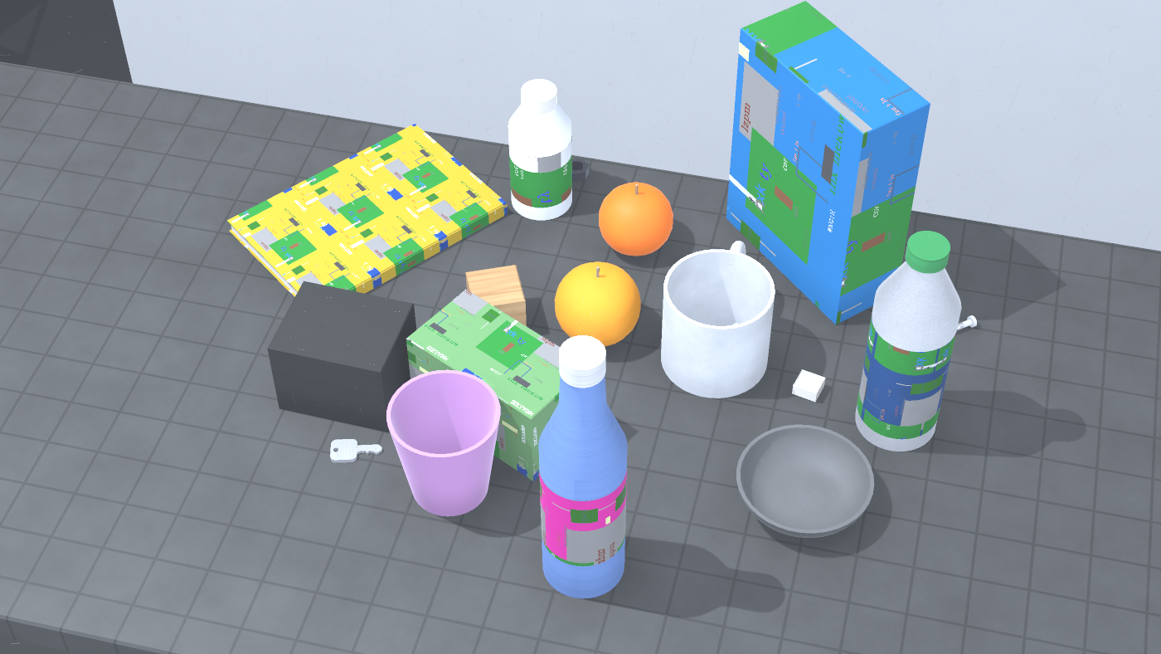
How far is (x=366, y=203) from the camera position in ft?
5.136

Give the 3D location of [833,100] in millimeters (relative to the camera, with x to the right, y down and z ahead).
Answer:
(190, -170, 1357)

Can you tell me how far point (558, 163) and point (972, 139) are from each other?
1.968ft

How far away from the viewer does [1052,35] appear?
1814 mm

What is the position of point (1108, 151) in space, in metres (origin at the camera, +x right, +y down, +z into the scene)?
(0.555, -0.184, 1.902)

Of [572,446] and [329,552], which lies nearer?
[572,446]

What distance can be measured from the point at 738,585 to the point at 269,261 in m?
0.493

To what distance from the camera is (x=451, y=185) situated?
62.24 inches

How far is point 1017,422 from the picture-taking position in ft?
4.635

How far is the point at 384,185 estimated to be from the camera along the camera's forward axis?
1.581 m

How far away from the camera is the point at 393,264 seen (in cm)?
151.5

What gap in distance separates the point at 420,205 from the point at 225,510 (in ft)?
1.125

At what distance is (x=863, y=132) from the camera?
133.3 centimetres

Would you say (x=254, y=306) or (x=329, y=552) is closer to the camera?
(x=329, y=552)

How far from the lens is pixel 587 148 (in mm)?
2080

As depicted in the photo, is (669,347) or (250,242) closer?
(669,347)

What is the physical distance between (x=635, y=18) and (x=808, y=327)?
56.8 centimetres
